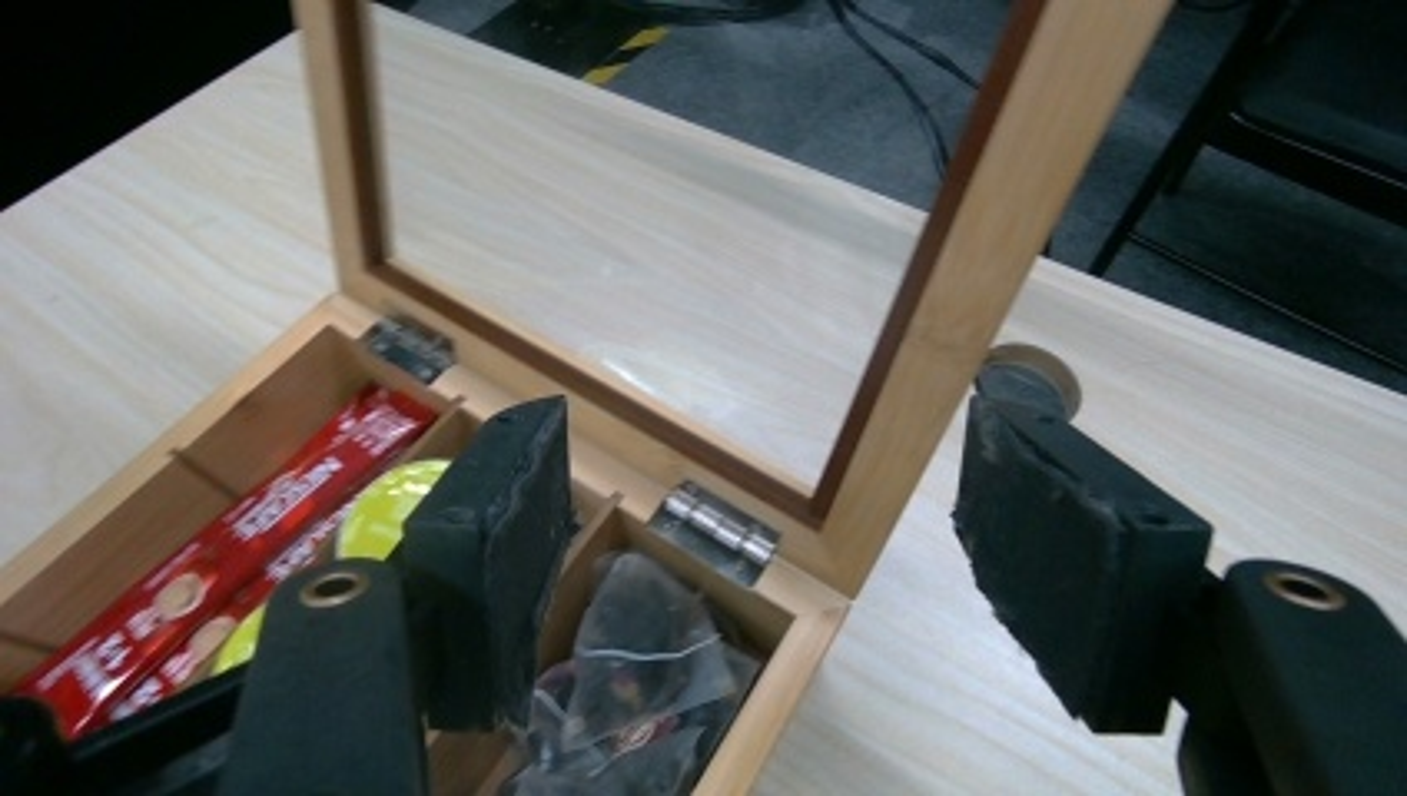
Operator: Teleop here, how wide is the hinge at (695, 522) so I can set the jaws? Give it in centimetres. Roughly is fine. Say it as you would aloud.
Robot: two centimetres
